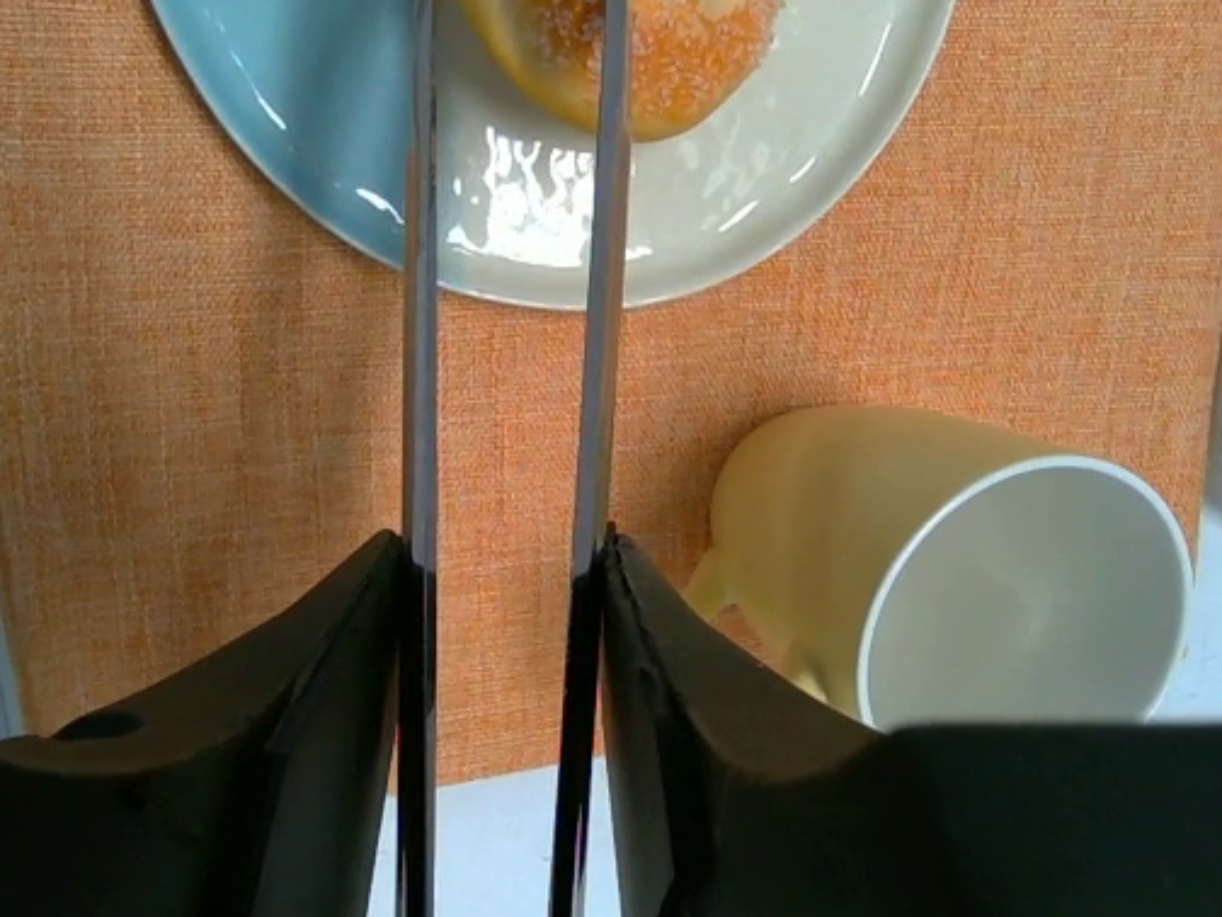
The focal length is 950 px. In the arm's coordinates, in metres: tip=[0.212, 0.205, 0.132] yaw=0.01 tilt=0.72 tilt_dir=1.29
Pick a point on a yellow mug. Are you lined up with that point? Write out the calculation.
Yellow mug: at (891, 508)
Spot straight below the gripper: (419, 428)
Gap right in the picture ≈ 0.088 m
Gap up in the picture ≈ -0.005 m
Picture right, in the arm's axes = (cos(yaw), sin(yaw)) = (cos(0.01), sin(0.01)) = (1.000, 0.010)
Picture up, in the arm's axes = (-sin(yaw), cos(yaw)) = (-0.010, 1.000)
Move = gap right × picture right + gap up × picture up = 0.088 × (1.000, 0.010) + (-0.005) × (-0.010, 1.000) = (0.088, -0.004) m
New position = tip + move = (0.212, 0.205) + (0.088, -0.004) = (0.300, 0.201) m
Length of the move = √(0.088² + (-0.004)²) = 0.088 m
Lined up (within 0.02 m)? 0.088 ≥ 0.02, so no
